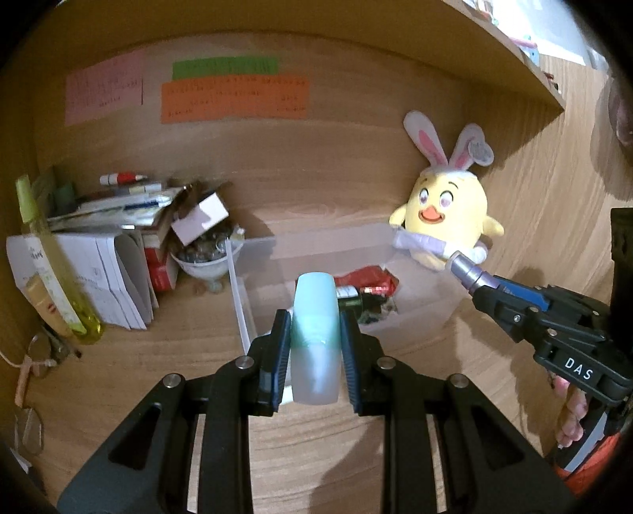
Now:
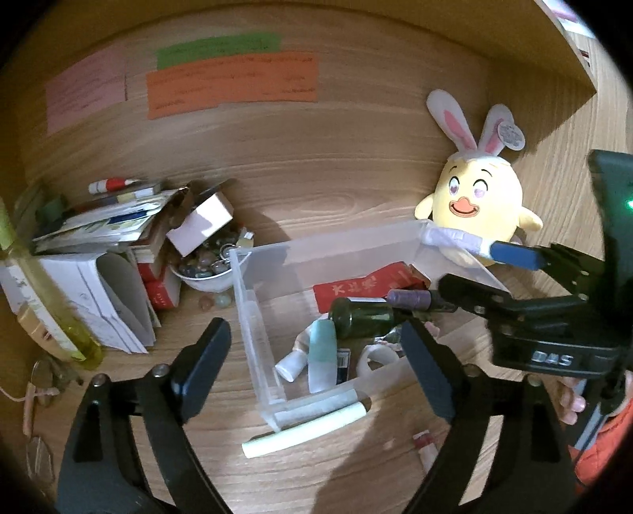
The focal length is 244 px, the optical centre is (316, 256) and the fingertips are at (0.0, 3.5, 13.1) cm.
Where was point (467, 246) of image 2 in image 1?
[432, 248]
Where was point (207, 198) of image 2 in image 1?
[208, 197]
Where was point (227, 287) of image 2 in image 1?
[220, 274]
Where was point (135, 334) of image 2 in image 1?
[138, 310]
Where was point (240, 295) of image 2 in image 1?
[234, 279]
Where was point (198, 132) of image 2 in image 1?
[203, 139]
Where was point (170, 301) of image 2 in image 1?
[169, 284]
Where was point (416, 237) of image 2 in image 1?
[388, 241]
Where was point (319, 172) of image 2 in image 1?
[305, 181]
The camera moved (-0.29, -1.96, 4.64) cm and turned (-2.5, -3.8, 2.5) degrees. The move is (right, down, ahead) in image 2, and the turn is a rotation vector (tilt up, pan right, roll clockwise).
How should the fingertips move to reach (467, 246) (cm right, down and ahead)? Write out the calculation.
Same point in image 1: (432, 248)
Lens distortion: too large to triangulate
Estimated depth ≈ 27.3 cm
Right of the camera ≈ 19.6 cm
Down from the camera ≈ -1.3 cm
Offset = (right, down, depth) − fingertips = (19.6, -1.3, 27.3) − (0.0, 3.5, 13.1) = (19.6, -4.8, 14.2) cm
Between the fingers? no
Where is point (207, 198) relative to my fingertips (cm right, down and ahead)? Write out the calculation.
Same point in image 1: (208, 197)
Lens distortion: too large to triangulate
Estimated depth ≈ 23.4 cm
Right of the camera ≈ -11.4 cm
Down from the camera ≈ -6.1 cm
Offset = (right, down, depth) − fingertips = (-11.4, -6.1, 23.4) − (0.0, 3.5, 13.1) = (-11.4, -9.6, 10.3) cm
Between the fingers? no
